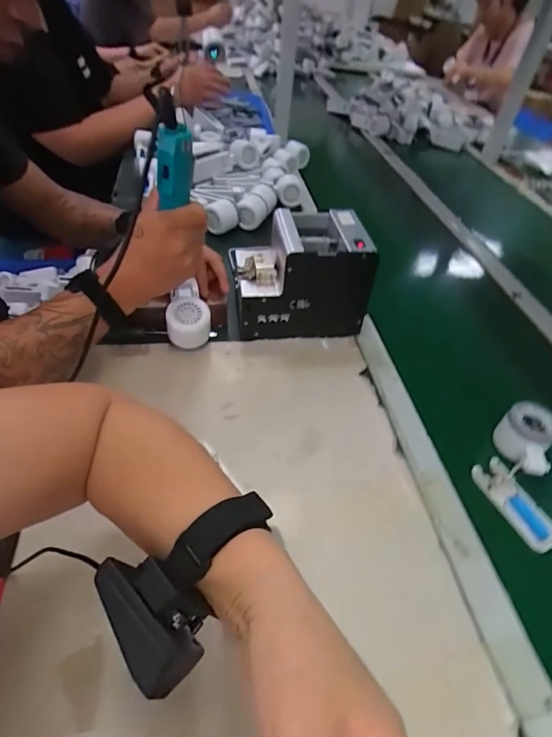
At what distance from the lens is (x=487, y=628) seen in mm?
369

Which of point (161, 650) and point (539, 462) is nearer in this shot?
point (161, 650)

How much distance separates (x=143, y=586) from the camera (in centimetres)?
22.8

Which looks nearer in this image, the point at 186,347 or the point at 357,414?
the point at 357,414

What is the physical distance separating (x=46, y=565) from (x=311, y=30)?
6.729 ft

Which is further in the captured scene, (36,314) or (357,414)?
(357,414)

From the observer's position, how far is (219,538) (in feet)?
0.767

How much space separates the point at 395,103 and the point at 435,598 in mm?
1469

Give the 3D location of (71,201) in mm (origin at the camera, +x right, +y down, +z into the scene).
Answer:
(-330, -269, 700)

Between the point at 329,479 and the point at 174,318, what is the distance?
28.1 cm

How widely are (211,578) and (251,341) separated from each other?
42.0cm

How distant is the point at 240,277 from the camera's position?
23.73 inches

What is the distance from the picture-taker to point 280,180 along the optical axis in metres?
0.873

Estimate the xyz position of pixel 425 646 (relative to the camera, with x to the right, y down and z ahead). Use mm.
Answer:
(128, 236, 350)

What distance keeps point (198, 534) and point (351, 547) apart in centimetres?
21.8

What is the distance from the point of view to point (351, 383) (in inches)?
22.32

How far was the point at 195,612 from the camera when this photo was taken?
23.0 centimetres

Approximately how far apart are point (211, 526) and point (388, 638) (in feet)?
0.738

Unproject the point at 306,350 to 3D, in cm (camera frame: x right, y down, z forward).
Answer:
(4.5, -2.5, 61.2)

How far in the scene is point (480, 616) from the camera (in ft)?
1.230

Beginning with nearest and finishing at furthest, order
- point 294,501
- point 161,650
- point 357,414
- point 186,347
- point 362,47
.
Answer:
1. point 161,650
2. point 294,501
3. point 357,414
4. point 186,347
5. point 362,47

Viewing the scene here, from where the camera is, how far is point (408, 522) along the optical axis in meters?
0.423

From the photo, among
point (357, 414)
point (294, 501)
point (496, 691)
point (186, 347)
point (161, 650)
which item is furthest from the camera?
point (186, 347)
